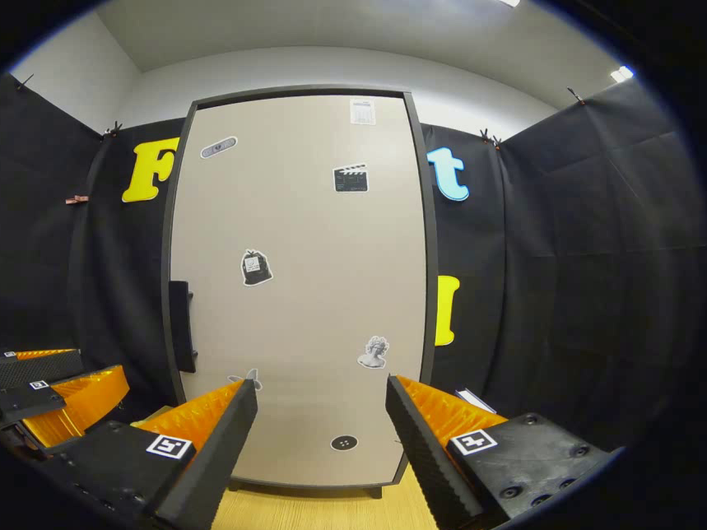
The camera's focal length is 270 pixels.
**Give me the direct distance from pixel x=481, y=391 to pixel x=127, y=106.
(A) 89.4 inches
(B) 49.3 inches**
(A)

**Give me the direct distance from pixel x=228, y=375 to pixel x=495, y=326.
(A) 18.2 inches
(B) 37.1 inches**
(B)

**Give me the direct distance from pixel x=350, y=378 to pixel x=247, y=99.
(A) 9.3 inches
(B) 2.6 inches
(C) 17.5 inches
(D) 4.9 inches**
(C)

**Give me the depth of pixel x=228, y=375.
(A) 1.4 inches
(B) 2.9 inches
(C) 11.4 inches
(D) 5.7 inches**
(C)

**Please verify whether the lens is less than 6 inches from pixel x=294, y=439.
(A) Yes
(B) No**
(B)

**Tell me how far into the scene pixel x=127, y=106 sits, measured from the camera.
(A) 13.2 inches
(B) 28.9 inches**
(B)

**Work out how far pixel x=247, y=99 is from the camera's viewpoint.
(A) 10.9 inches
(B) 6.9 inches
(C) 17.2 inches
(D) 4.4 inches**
(A)

